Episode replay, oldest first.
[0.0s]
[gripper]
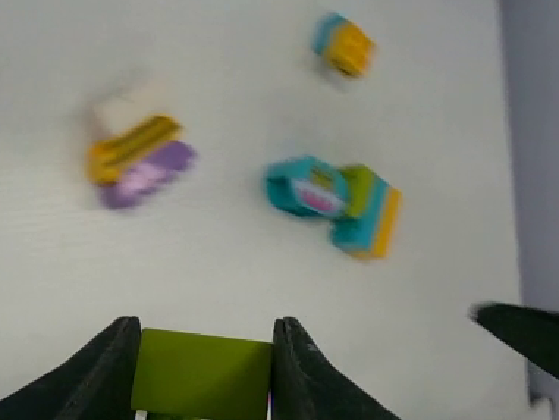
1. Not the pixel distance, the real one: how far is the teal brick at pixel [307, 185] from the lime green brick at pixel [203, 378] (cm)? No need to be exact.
roughly 33 cm
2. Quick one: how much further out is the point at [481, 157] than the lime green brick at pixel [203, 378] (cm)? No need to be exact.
roughly 56 cm
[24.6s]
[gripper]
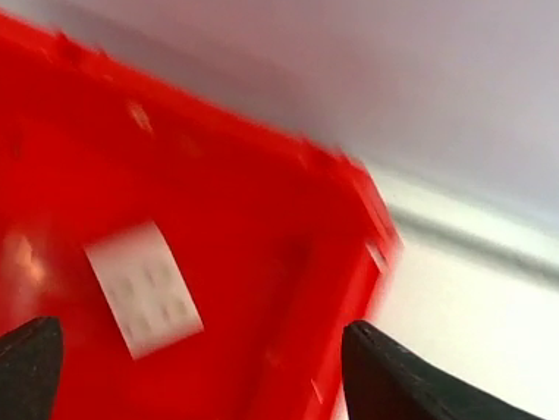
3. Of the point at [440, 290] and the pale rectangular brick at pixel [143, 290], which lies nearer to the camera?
the pale rectangular brick at pixel [143, 290]
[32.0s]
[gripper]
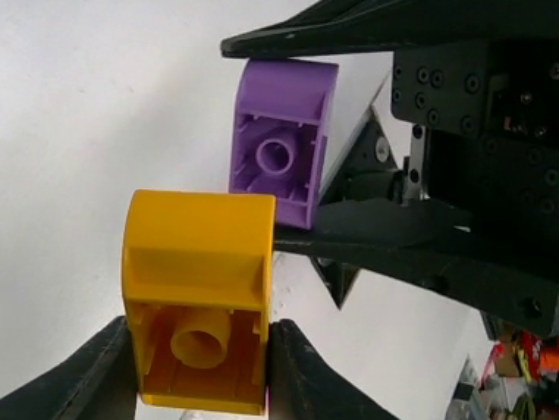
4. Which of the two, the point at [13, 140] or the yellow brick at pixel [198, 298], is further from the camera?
the point at [13, 140]
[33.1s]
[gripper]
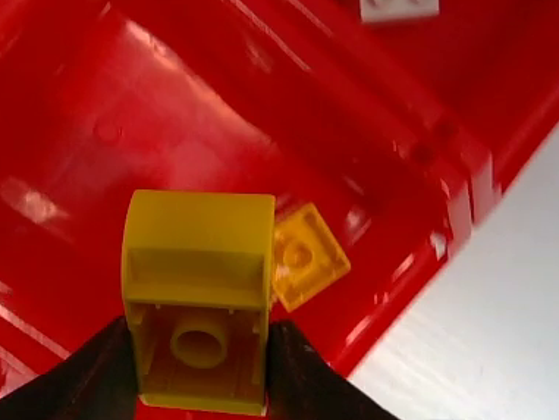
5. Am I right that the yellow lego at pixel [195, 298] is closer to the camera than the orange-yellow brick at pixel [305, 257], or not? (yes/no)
yes
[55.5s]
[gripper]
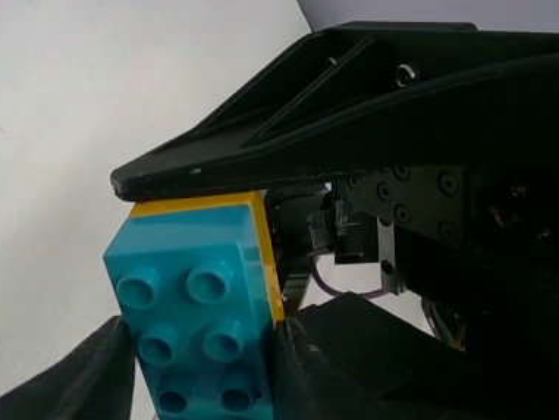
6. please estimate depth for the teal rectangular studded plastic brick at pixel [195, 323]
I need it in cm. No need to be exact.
roughly 13 cm
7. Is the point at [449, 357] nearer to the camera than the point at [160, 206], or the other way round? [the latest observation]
the point at [160, 206]
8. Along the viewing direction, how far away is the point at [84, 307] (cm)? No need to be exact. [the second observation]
roughly 23 cm
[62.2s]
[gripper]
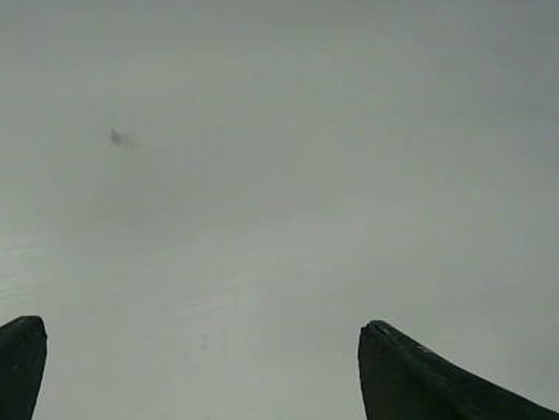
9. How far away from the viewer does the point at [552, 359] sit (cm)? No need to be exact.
roughly 55 cm
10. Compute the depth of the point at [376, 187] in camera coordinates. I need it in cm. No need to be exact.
roughly 53 cm
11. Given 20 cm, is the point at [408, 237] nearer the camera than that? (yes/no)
no
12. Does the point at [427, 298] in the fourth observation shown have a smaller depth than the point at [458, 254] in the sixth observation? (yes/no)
yes
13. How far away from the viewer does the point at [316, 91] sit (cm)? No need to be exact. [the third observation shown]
roughly 20 cm
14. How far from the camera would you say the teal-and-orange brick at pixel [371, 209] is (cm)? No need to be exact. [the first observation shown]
roughly 50 cm
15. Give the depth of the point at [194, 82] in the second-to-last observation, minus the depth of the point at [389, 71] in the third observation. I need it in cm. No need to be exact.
-23 cm
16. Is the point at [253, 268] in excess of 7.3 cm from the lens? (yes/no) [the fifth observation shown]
yes
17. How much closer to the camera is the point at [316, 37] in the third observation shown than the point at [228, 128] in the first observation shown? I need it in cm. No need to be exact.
24 cm
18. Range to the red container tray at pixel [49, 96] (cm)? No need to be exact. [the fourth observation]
roughly 23 cm
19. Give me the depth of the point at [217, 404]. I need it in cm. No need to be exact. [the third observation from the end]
roughly 13 cm
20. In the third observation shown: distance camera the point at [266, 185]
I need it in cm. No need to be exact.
roughly 22 cm
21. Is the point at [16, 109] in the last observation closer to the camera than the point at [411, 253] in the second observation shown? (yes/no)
no
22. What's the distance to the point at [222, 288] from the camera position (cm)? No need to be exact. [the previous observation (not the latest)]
roughly 12 cm
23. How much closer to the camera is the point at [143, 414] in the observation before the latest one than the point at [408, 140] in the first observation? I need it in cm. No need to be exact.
18 cm
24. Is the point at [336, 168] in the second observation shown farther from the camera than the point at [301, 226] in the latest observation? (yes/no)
no
